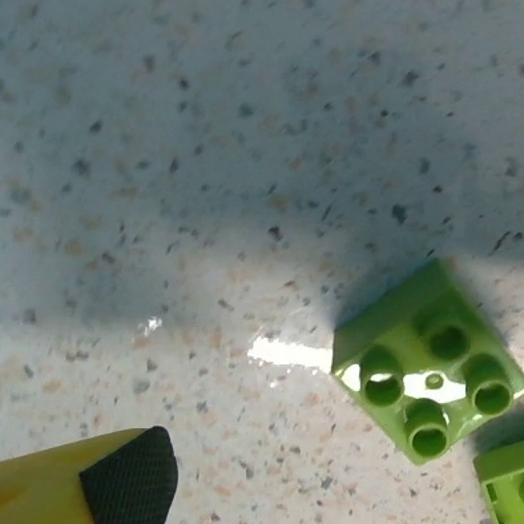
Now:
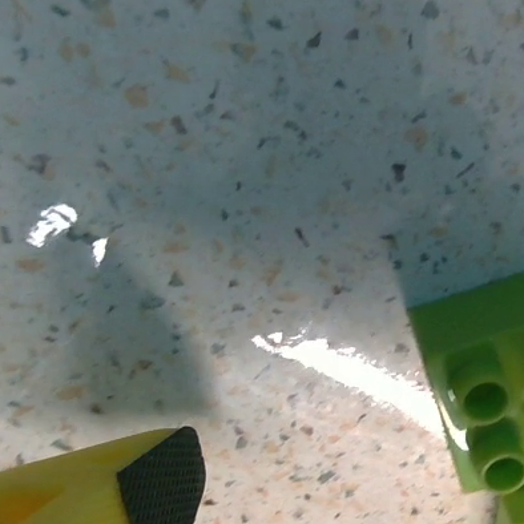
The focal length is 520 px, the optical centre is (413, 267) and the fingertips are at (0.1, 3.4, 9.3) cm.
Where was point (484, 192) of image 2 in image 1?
[349, 224]
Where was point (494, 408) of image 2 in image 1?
[394, 393]
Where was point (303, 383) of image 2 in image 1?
[276, 414]
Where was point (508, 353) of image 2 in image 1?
[398, 346]
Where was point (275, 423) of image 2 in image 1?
[268, 451]
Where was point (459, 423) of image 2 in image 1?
[375, 413]
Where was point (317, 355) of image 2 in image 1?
[276, 389]
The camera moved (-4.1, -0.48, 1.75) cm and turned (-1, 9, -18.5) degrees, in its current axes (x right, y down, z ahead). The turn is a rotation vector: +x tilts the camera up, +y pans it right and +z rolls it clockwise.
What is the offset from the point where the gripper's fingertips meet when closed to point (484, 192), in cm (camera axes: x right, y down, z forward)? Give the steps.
Same point in image 1: (349, 224)
Lens distortion: small
With the camera's turn undone = (349, 224) rotated by (1, -9, 18.5) degrees = (284, 182)
Disparity in x = 284 - 484 = -200 px
Pixels from centre = 284 - 413 = -129 px
Depth = (focal length * move right - pixels from centre * move ahead) / disparity = (520 * (-4.1) - (-129) * 1.75) / (-200) = (-2132 - (-225.75)) / (-200) = -1906.25 / (-200) = 9.5 cm
Right of the camera = (x - centre x) * depth / focal length = (484 - 413) * 9.5 / 520 = 1.3 cm
Down from the camera = (y - centre y) * depth / focal length = (192 - 267) * 9.5 / 520 = -1.4 cm
From the fingertips = (right, down, depth) - fingertips = (1.3, -1.4, 9.5) - (0.1, 3.4, 9.3) = (1.2, -4.8, 0.2) cm
Between the fingers? no
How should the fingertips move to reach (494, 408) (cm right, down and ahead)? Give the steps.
Same point in image 1: (394, 393)
Lens distortion: small
With the camera's turn undone = (394, 393) rotated by (1, -9, 18.5) degrees = (274, 360)
Disparity in x = 274 - 494 = -220 px
Pixels from centre = 274 - 413 = -139 px
Depth = (focal length * move right - pixels from centre * move ahead) / disparity = (520 * (-4.1) - (-139) * 1.75) / (-220) = (-2132 - (-243.25)) / (-220) = -1888.75 / (-220) = 8.6 cm
Right of the camera = (x - centre x) * depth / focal length = (494 - 413) * 8.6 / 520 = 1.3 cm
Down from the camera = (y - centre y) * depth / focal length = (408 - 267) * 8.6 / 520 = 2.3 cm
From the fingertips = (right, down, depth) - fingertips = (1.3, 2.3, 8.6) - (0.1, 3.4, 9.3) = (1.2, -1.1, -0.7) cm
Between the fingers? maybe
